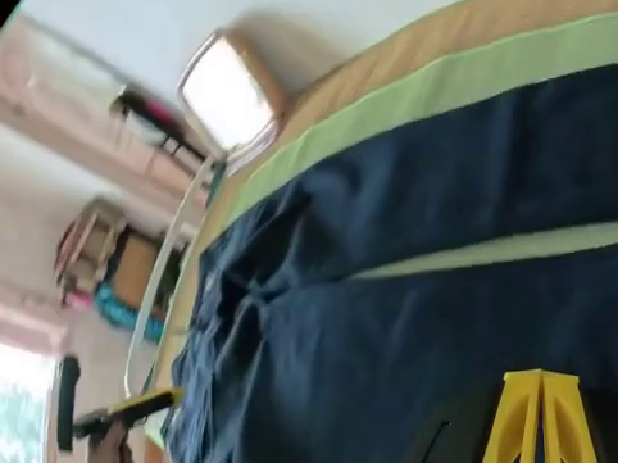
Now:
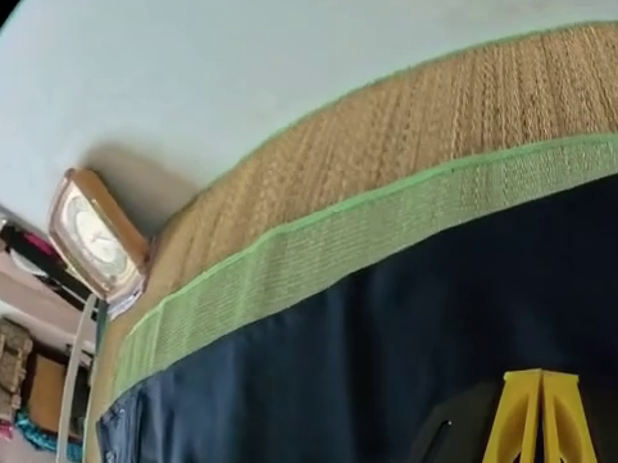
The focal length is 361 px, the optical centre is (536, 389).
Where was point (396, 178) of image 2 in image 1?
[564, 22]
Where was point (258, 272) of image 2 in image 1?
[423, 87]
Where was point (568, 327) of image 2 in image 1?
out of view
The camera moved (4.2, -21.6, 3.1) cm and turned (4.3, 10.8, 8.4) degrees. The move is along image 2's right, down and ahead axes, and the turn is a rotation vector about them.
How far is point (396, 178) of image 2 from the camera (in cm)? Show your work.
Same point in image 1: (564, 22)
Lens distortion: too large to triangulate
Estimated depth ≈ 30.2 cm
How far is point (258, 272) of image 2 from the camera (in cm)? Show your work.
Same point in image 1: (423, 87)
Lens distortion: too large to triangulate
Estimated depth ≈ 32.1 cm
